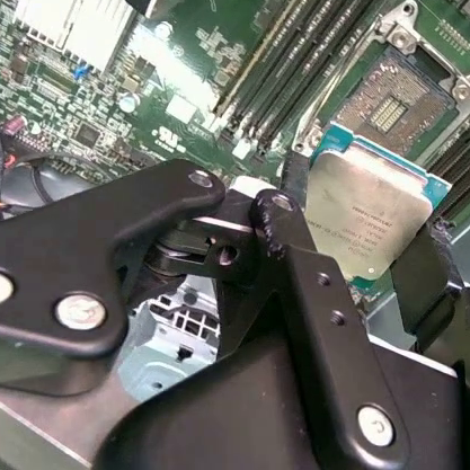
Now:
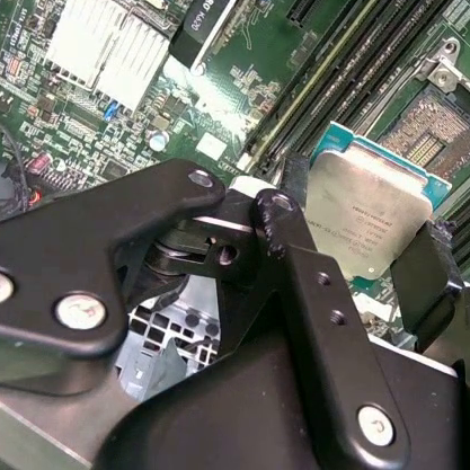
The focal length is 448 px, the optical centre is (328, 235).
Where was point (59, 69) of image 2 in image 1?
[28, 28]
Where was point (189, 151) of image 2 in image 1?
[160, 114]
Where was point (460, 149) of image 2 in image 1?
[422, 112]
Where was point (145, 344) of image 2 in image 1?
hidden
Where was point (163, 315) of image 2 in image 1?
hidden
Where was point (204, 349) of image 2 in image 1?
[181, 317]
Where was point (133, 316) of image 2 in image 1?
hidden
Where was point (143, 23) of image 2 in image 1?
out of view
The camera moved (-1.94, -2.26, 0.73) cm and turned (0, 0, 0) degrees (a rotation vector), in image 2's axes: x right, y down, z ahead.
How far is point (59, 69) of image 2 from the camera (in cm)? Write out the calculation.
In image 1: (28, 28)
Lens distortion: too large to triangulate
Depth by eye ≈ 21.5 cm
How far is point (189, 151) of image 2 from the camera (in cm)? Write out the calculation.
In image 1: (160, 114)
Lens distortion: small
Without the rotation = (160, 114) rotated by (0, 0, 0) degrees = (160, 114)
Shift in y = 114 − 151 = -37 px
Pixels from centre = 114 − 235 = -121 px
Depth = (focal length × move down − pixels from centre × move ahead) ÷ shift = (448 × (-2.26) − (-121) × 0.73) ÷ (-37) = (-1012.48 − (-88.33)) ÷ (-37) = -924.15 ÷ (-37) = 25.0 cm
